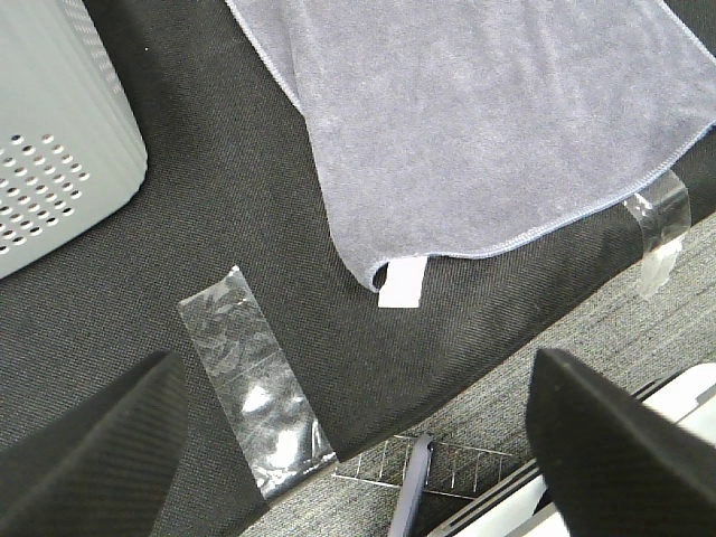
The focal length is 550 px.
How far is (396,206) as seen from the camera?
1.222 feet

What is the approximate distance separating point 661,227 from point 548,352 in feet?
1.029

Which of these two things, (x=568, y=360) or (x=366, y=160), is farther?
(x=366, y=160)

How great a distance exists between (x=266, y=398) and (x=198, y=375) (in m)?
0.044

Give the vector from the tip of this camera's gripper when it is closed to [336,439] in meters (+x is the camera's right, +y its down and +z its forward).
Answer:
(-0.011, 0.082, 0.202)

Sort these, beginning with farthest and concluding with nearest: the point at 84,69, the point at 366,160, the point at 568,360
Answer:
the point at 366,160, the point at 84,69, the point at 568,360

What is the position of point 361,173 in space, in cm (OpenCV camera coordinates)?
(0.4, -4.8, 38.1)

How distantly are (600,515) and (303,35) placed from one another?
1.284 ft

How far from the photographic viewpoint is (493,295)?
1.159 feet

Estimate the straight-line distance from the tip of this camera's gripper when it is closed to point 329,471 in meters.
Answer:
0.224

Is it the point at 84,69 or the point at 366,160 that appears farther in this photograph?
the point at 366,160

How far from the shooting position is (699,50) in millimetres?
415

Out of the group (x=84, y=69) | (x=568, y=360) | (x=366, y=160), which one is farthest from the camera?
(x=366, y=160)

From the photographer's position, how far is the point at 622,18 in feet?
1.412

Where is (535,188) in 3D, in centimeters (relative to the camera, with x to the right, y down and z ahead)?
(12.3, -3.8, 37.9)

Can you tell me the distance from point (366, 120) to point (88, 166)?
0.602ft

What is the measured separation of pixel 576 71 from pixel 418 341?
0.237 m

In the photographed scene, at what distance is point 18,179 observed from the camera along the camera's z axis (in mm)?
286

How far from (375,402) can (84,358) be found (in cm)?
17.8

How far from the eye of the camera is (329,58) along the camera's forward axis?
0.413m

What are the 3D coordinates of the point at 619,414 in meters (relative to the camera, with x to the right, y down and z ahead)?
(0.042, 0.027, 0.089)

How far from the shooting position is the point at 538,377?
0.116 metres

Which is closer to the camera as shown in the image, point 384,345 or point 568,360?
point 568,360

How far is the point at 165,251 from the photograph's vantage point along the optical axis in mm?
362

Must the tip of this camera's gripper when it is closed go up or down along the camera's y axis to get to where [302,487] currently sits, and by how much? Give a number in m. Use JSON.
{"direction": "down", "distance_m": 0.107}

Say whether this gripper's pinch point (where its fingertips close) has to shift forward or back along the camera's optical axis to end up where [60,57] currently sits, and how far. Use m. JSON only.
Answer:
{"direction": "forward", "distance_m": 0.137}

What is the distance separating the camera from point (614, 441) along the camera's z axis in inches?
3.44
